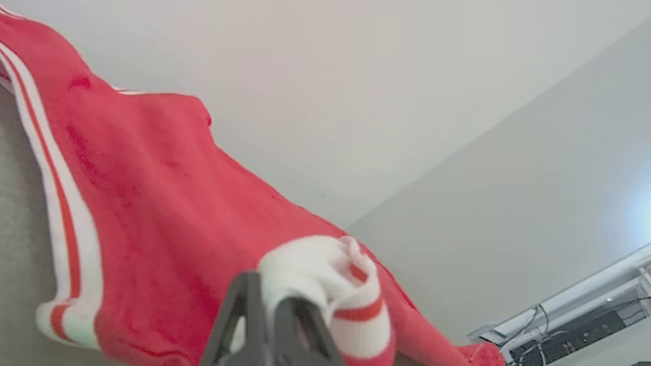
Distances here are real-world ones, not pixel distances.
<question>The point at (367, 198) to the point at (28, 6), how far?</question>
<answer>~54.0 centimeters</answer>
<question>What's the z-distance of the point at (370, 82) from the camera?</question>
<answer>~60.8 centimeters</answer>
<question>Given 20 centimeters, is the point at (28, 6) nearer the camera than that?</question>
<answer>no</answer>
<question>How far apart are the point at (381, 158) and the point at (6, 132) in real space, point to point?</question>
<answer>~56.4 centimeters</answer>
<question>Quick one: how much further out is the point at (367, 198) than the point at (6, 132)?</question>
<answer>~58.5 centimeters</answer>
